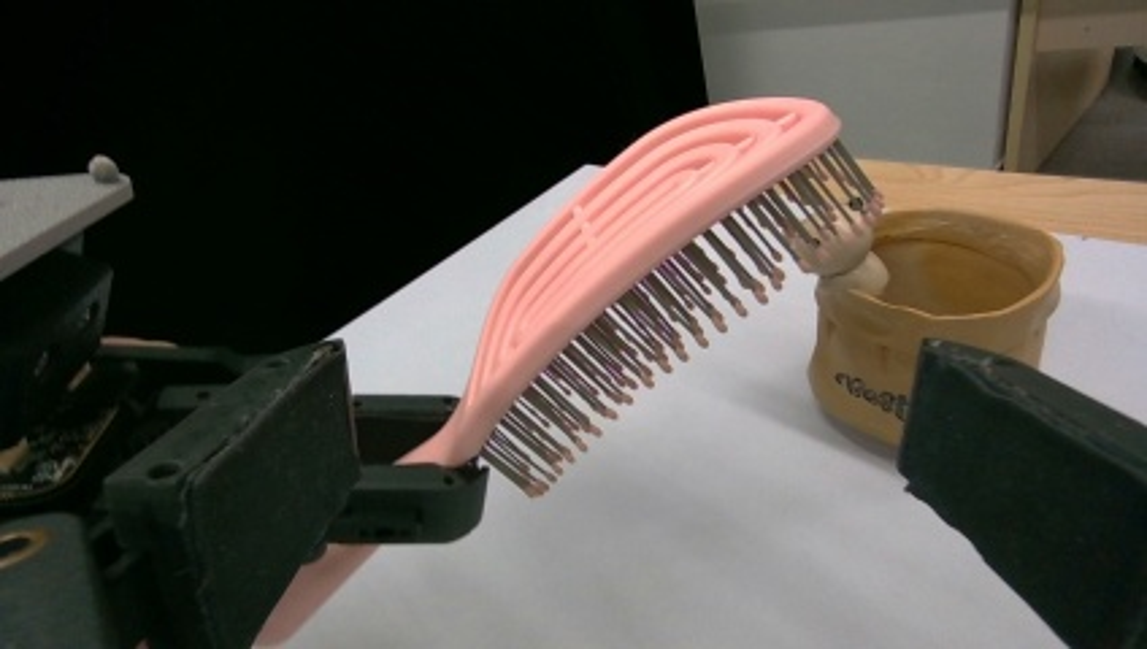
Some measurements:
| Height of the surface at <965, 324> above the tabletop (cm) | 7.4 |
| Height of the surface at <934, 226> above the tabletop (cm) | 7.1 |
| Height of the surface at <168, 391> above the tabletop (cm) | 14.7 |
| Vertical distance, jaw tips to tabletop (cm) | 15.0 |
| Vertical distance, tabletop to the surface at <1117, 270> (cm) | 0.0 |
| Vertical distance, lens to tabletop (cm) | 22.3 |
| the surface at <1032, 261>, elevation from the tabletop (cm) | 6.8 |
